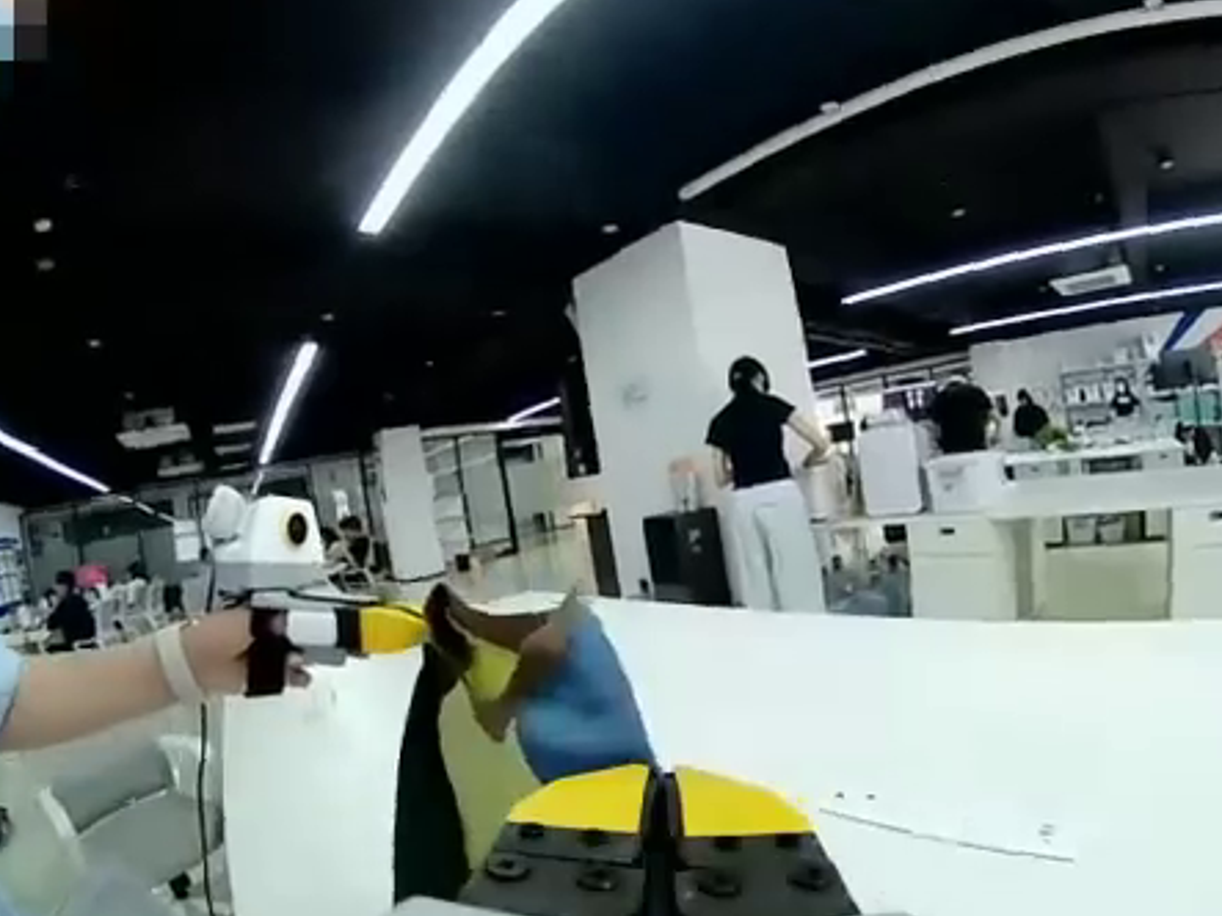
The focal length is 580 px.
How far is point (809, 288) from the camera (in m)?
4.648
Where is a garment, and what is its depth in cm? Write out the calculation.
Position in the image: (746, 429)
Edges: (747, 487), (751, 390)
Apparent size = √((751 − 747)² + (487 − 390)²) = 97 px
Actual size ≈ 43.5 cm
Distance = focal length × actual size ÷ apparent size = 580 × 43.5 ÷ 97 = 260.1 cm
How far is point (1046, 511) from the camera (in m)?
1.864
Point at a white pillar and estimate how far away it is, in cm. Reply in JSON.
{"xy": [690, 299], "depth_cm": 299.4}
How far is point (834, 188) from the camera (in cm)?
309.6
